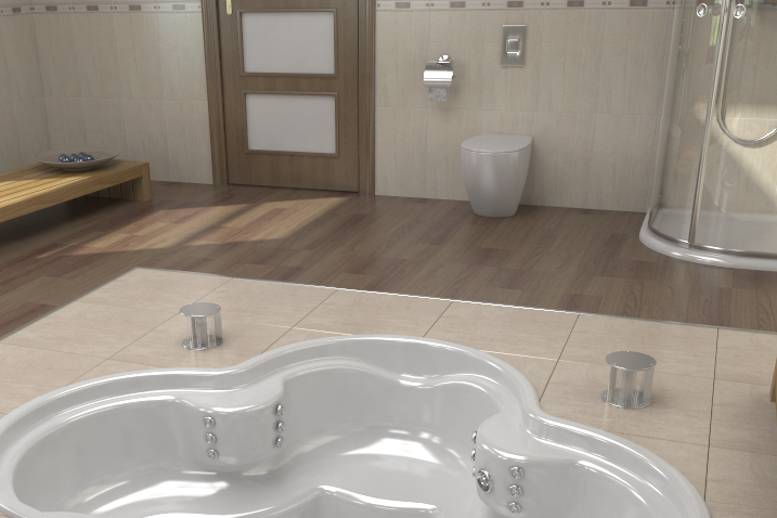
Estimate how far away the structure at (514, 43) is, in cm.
503.4
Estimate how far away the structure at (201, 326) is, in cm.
352.2
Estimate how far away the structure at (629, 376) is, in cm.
298.3
